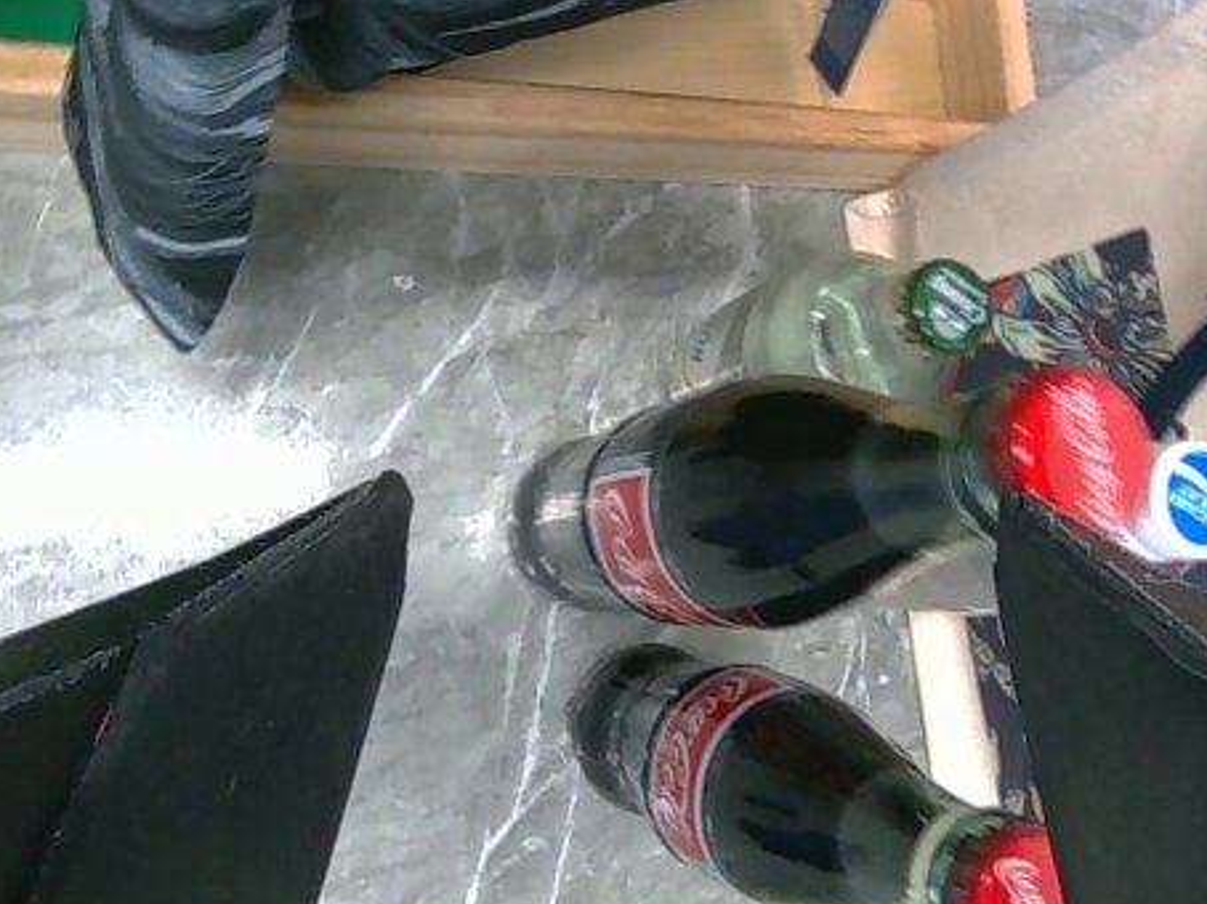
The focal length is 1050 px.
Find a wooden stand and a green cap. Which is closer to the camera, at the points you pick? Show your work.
Wooden stand: pixel (623, 94), depth ≈ 38.8 cm
Green cap: pixel (947, 301), depth ≈ 28.6 cm
Depths: 28.6 < 38.8
Closer: green cap
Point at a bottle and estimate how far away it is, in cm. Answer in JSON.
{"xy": [759, 777], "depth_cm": 25.1}
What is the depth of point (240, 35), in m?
0.190
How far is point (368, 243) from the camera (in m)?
0.395
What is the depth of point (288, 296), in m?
0.381
